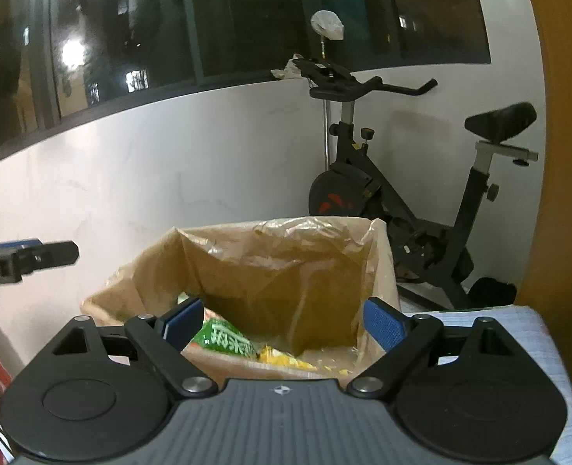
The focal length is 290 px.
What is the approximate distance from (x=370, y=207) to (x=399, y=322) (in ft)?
3.339

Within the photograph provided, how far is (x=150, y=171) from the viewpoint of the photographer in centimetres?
100.2

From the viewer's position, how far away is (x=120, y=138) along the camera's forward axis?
35.79 inches

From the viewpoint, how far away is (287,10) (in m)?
1.219

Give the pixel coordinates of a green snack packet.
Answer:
(226, 337)

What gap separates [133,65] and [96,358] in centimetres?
129.6

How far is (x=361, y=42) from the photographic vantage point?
1216mm

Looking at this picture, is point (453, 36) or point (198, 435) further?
point (453, 36)

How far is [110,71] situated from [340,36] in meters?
1.099

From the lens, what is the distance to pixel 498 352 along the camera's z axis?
64 mm

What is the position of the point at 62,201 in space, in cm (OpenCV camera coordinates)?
(-81.4, -10.9, 82.6)

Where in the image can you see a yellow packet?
(284, 360)

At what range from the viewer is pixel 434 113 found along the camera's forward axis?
95.1cm

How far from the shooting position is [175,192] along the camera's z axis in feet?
3.532

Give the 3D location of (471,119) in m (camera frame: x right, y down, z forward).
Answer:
(0.516, -0.311, 0.640)

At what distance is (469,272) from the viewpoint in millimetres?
860

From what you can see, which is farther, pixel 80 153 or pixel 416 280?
pixel 416 280

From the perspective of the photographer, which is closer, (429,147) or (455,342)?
(455,342)

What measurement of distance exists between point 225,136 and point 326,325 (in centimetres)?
98.4
